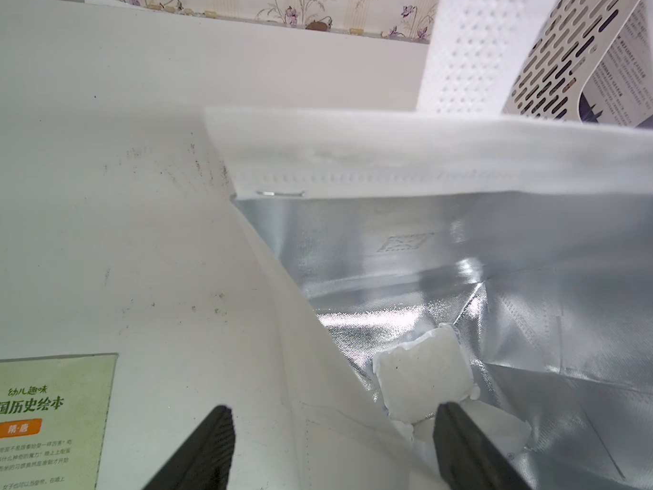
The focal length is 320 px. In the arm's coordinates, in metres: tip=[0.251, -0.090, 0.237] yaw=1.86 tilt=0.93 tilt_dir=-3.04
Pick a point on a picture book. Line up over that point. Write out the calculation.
Picture book: pixel (0, 440)
Where the gripper would land: (278, 403)
Error right in the image ≈ -0.212 m
Error up in the image ≈ -0.024 m
Image right, in the arm's axes = (cos(yaw), sin(yaw)) = (cos(1.86), sin(1.86)) = (-0.285, 0.958)
Image up, in the arm's axes = (-sin(yaw), cos(yaw)) = (-0.958, -0.285)
Move = error right · image right + error up · image up = -0.212 · (-0.285, 0.958) + (-0.024) · (-0.958, -0.285) = (0.083, -0.196) m
Goal = tip + move = (0.251, -0.090) + (0.083, -0.196) = (0.334, -0.286) m
Length of the move = √(0.083² + (-0.196)²) = 0.213 m
Already lined up (within 0.02 m)? 0.213 ≥ 0.02, so no
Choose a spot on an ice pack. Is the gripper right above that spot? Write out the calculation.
Ice pack: pixel (423, 376)
Where the gripper would land: (278, 403)
Error right in the image ≈ 0.129 m
Error up in the image ≈ 0.021 m
Image right, in the arm's axes = (cos(yaw), sin(yaw)) = (cos(1.86), sin(1.86)) = (-0.285, 0.958)
Image up, in the arm's axes = (-sin(yaw), cos(yaw)) = (-0.958, -0.285)
Move = error right · image right + error up · image up = 0.129 · (-0.285, 0.958) + 0.021 · (-0.958, -0.285) = (-0.057, 0.118) m
Goal = tip + move = (0.251, -0.090) + (-0.057, 0.118) = (0.194, 0.028) m
Length of the move = √((-0.057)² + 0.118²) = 0.131 m
Lined up (within 0.02 m)? 0.131 ≥ 0.02, so no
